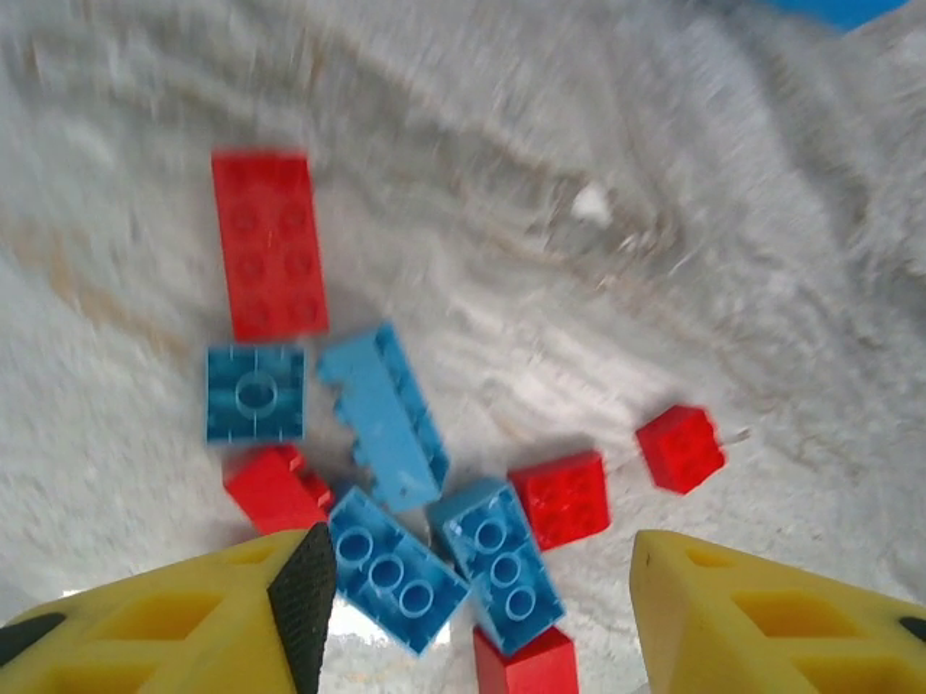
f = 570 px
1. Starting at the red lego near (275, 281) in the picture, which horizontal direction leads toward the light blue lego near (481, 524), left or right?
right
2. Which way should a wrist camera swing, right or left, to re-center its view from the light blue lego near (481, 524) to the red lego near (275, 281)?
left
3. If this photo were turned upside down, which would then appear lower in it: the light blue lego near (481, 524) or the red lego near (275, 281)?
the red lego
